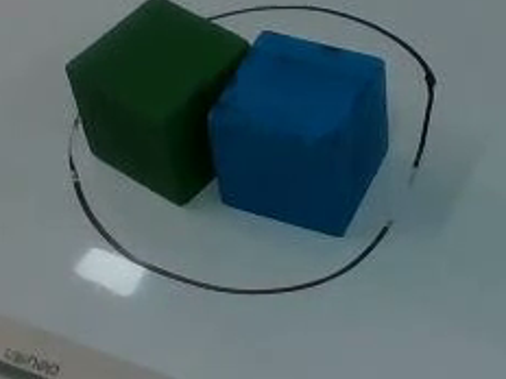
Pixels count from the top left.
If the green cube at column 147, row 83 were stacked directly on top of the blue cube at column 297, row 127, which way would the green cube at column 147, row 83 have to shift sideways in the image: right or left?
Answer: Right.
Copying the photo's arrangement of the green cube at column 147, row 83 and the blue cube at column 297, row 127 onto a shelf, which side would the green cube at column 147, row 83 occupy, left or right?
Answer: Left.
